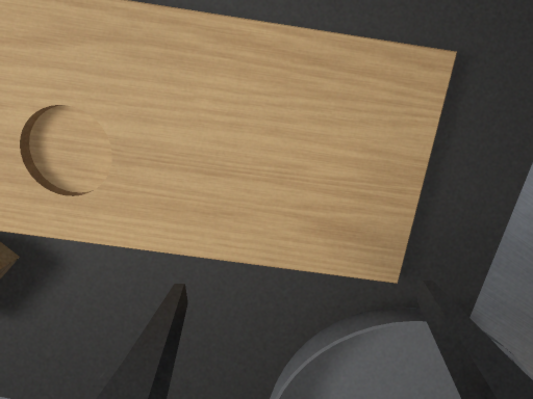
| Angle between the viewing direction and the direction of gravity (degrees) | 15 |
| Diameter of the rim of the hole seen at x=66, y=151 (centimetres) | 3.8 |
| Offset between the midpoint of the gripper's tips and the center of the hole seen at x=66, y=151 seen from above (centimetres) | 9.9 |
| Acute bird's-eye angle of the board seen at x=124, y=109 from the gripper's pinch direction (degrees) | 9 |
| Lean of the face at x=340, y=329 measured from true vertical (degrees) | 8 |
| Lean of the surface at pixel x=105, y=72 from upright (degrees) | 90 |
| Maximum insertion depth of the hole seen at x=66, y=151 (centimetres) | 0.6 |
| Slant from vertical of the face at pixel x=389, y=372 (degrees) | 90 |
